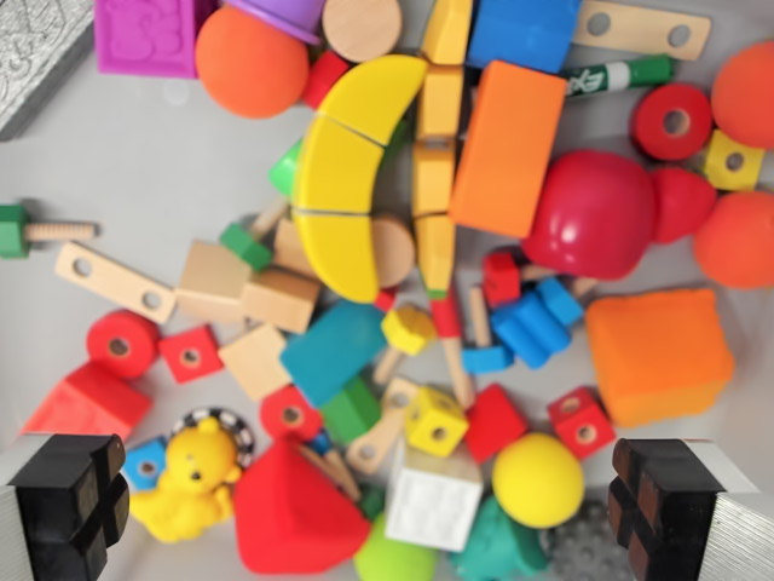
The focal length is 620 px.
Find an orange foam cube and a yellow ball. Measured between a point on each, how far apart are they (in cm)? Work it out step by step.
Orange foam cube: at (657, 354), depth ≈ 39.1 cm
Yellow ball: at (537, 479), depth ≈ 40.3 cm
Difference in the image plane ≈ 11.0 cm
Depth difference = 40.3 - 39.1 = 1.2 cm
Distance = √(difference in the image plane² + depth difference²) = √(11.0² + 1.2²) = 11.1 cm
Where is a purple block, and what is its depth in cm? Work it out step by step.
Position in the image: (145, 34)
Opposite edges: (96, 39), (196, 39)
Size in pixels = 196 - 96 = 100 px
Physical size ≈ 5.2 cm
Depth = focal length × physical size / size in pixels = 620 × 5.2 / 100 = 32.2 cm
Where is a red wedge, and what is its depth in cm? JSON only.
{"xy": [290, 515], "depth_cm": 40.2}
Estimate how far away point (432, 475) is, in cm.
40.9
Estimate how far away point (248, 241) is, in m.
0.387
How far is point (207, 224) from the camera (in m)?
0.419
